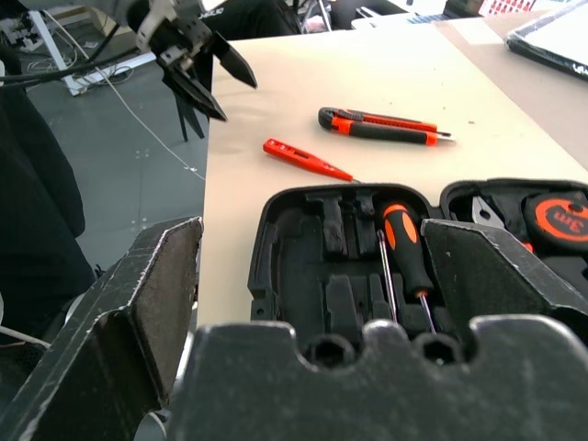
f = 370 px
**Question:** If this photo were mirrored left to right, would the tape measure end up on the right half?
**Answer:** No.

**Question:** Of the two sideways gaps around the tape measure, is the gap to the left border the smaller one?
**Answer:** No.

